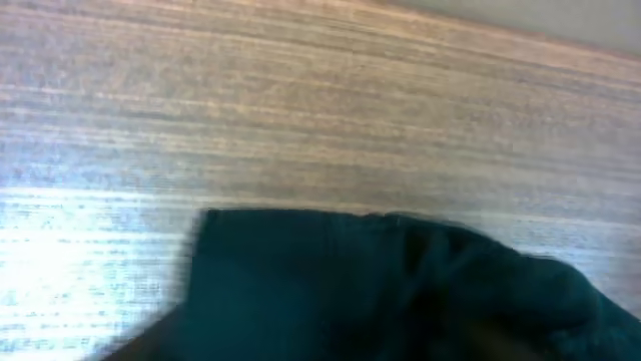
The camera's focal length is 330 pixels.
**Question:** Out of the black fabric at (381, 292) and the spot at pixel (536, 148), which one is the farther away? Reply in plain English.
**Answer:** Comparing the spot at pixel (536, 148) and the black fabric at (381, 292), the more distant object is the spot at pixel (536, 148).

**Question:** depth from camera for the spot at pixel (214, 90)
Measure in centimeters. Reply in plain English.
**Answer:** The distance from the camera to the spot at pixel (214, 90) is 12.7 centimeters.

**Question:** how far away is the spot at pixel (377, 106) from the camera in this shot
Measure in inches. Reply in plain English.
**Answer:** In this image, the depth of the spot at pixel (377, 106) is roughly 5.5 inches.

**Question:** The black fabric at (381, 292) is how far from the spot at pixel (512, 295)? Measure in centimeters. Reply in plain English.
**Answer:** As the crow flies, the spot at pixel (512, 295) to the black fabric at (381, 292) is 5.2 centimeters.

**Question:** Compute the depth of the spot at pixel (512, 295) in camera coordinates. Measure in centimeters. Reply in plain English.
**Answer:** The spot at pixel (512, 295) sits 12.0 centimeters from the camera.

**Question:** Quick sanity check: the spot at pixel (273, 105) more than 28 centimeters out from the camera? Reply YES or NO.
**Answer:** NO

